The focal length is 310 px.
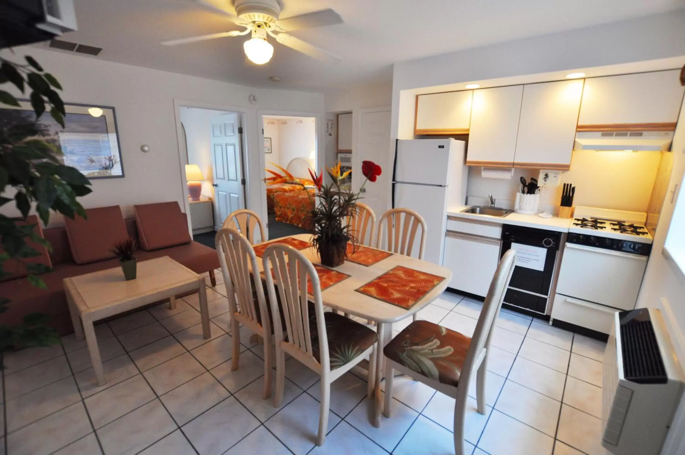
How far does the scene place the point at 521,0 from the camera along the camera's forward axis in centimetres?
181

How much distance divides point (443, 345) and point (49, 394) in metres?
2.32

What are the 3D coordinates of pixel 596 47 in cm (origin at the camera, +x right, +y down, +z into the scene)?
(177, -125, 218)

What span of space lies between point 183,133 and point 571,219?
20.8 feet

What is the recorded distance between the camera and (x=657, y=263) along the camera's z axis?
195cm

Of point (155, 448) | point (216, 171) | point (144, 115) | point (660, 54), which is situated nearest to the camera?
point (155, 448)

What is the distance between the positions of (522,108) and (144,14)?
2.92m

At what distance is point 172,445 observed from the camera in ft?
5.16

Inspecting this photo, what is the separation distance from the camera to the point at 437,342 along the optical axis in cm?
164

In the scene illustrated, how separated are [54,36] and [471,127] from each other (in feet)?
9.67

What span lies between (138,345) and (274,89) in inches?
137

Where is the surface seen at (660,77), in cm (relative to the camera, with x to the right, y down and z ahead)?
(220, -104, 217)

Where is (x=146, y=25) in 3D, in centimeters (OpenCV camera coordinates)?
(-136, -140, 218)

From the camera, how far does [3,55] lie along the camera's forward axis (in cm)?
230

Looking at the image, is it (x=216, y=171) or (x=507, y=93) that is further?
(x=216, y=171)

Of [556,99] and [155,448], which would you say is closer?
[155,448]

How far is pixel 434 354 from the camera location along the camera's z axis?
1561 mm

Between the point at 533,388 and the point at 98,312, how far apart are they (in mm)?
2730

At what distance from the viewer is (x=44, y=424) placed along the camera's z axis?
1.68 meters

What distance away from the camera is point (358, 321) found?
2721 mm

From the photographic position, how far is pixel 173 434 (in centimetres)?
163

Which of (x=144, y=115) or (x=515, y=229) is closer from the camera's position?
(x=515, y=229)

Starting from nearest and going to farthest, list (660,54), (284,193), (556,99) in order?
1. (660,54)
2. (556,99)
3. (284,193)
